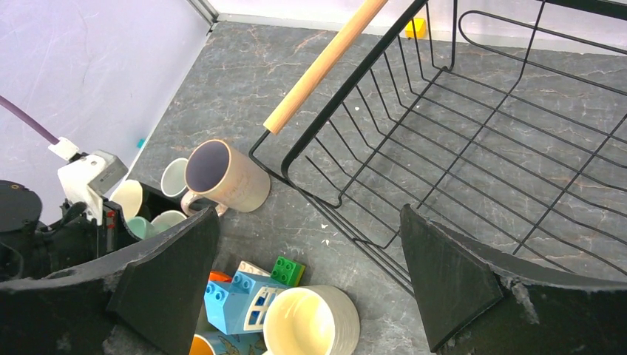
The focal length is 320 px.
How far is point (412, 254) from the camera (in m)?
0.132
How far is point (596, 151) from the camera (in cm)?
36.9
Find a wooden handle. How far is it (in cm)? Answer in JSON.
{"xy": [286, 110], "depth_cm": 32.9}
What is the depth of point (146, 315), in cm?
8.5
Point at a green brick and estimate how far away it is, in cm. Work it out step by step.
Pixel: (288, 270)
Endpoints: (274, 267), (301, 277)
Size in pixels = √((301 − 274)² + (277 − 267)²) = 29 px
True size ≈ 4.1 cm
Distance = focal length × true size / size in pixels = 320 × 4.1 / 29 = 45.2 cm
